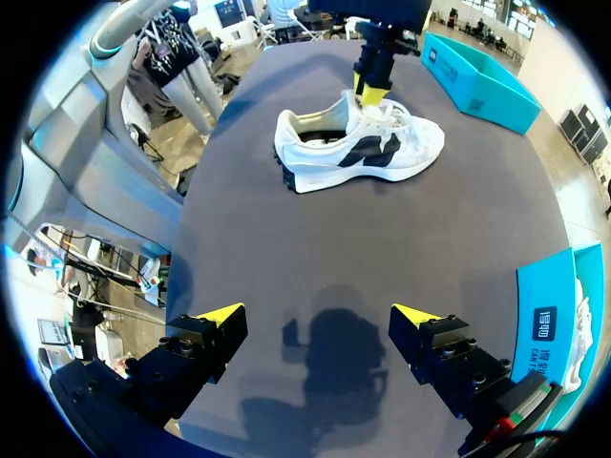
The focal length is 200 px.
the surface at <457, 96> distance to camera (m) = 0.342
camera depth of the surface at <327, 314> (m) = 0.252
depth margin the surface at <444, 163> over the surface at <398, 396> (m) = 0.110
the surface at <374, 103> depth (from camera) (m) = 0.212
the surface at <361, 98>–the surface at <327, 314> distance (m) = 0.290
